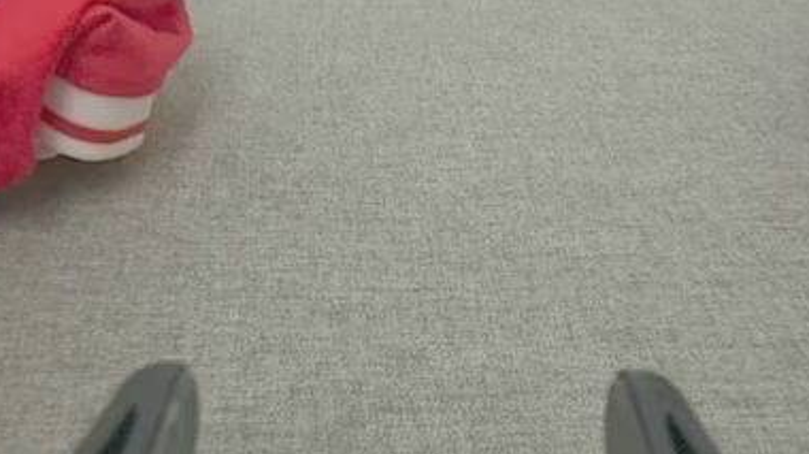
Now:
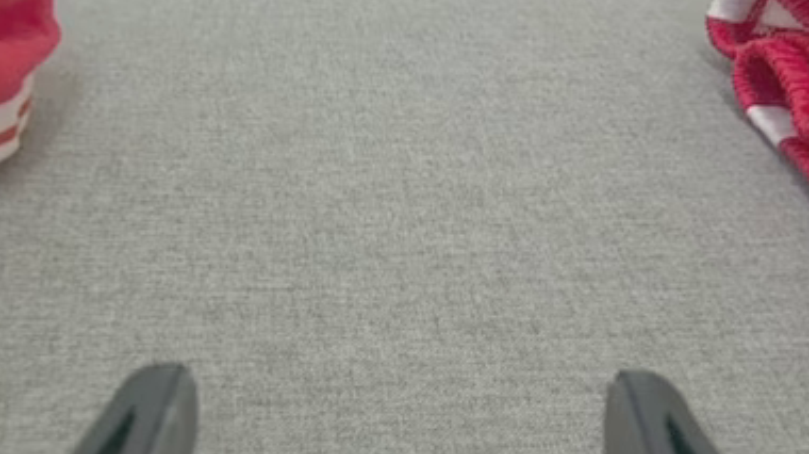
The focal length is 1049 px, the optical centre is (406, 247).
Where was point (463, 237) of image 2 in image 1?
[591, 238]
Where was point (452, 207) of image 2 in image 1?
[578, 207]
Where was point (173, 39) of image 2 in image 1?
[281, 29]
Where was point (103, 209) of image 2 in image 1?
[221, 204]
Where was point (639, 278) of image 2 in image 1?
[780, 285]
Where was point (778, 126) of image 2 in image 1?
out of view
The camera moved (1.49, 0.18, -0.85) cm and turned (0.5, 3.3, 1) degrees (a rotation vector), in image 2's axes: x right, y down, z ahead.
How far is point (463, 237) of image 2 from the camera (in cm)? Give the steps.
In image 1: (591, 238)
Lens distortion: small
Corrected for the turn = (591, 238) rotated by (-0.5, -3.3, -1) degrees = (529, 245)
Parallax in x = 529 - 463 = 66 px
Pixels from centre = 529 - 406 = 123 px
Depth = (focal length * move right - pixels from centre * move ahead) / parallax = (1049 * 1.49 - 123 * (-0.85)) / 66 = (1563.01 - (-104.55)) / 66 = 1667.56 / 66 = 25.3 cm
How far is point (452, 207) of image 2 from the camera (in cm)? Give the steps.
In image 1: (578, 207)
Lens distortion: small
Corrected for the turn = (578, 207) rotated by (-0.5, -3.3, -1) degrees = (516, 214)
Parallax in x = 516 - 452 = 64 px
Pixels from centre = 516 - 406 = 110 px
Depth = (focal length * move right - pixels from centre * move ahead) / parallax = (1049 * 1.49 - 110 * (-0.85)) / 64 = (1563.01 - (-93.5)) / 64 = 1656.51 / 64 = 25.9 cm
